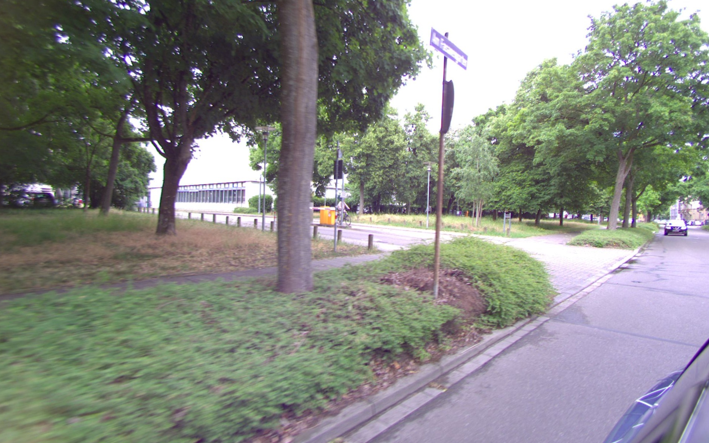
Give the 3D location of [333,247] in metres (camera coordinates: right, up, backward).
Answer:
(-0.64, -0.77, -11.19)

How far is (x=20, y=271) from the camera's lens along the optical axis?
6.13 meters

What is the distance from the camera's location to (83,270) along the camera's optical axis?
650 cm

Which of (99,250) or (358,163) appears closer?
(99,250)

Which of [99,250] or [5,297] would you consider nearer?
[5,297]

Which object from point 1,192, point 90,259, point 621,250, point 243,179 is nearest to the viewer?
point 90,259

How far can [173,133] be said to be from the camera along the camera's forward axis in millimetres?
11310

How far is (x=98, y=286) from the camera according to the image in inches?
223

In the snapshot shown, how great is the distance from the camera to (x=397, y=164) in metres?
32.2

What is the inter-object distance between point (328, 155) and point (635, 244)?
21879 mm

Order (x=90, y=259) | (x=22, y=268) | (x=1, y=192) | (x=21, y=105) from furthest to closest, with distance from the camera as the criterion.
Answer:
(x=1, y=192) → (x=21, y=105) → (x=90, y=259) → (x=22, y=268)

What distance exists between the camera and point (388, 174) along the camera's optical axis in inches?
1252

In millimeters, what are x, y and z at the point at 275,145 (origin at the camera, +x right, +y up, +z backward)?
(-7539, 6967, -34992)

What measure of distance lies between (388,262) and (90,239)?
7866mm

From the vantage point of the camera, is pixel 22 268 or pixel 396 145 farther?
pixel 396 145

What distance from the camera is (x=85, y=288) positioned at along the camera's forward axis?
555cm

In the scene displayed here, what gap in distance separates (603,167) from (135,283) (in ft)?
113

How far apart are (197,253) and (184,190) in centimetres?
5965

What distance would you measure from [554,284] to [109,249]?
9.53m

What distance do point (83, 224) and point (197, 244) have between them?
5.21 meters

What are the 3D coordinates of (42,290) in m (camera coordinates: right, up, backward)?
(-4.56, -0.96, -5.37)

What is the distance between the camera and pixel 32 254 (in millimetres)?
7048

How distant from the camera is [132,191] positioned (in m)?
30.9
